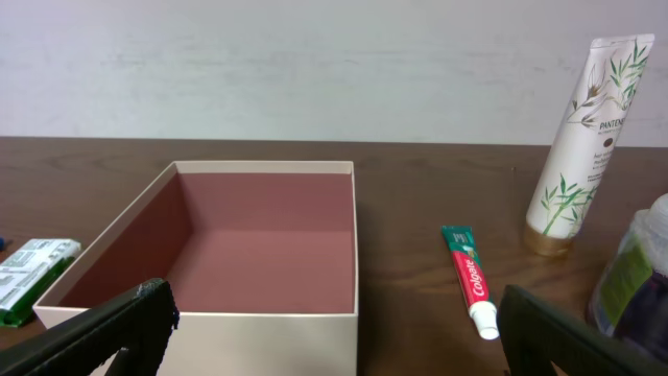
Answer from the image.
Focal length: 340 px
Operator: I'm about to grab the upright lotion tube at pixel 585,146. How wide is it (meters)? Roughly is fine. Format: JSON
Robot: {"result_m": 0.05}
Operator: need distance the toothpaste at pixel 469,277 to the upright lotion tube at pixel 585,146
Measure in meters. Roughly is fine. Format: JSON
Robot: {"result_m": 0.15}
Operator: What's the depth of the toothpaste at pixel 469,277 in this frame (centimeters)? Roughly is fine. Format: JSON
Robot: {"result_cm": 31}
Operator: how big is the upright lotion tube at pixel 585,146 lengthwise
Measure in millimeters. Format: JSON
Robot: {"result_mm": 209}
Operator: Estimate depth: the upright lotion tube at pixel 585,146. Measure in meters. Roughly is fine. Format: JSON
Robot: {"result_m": 0.29}
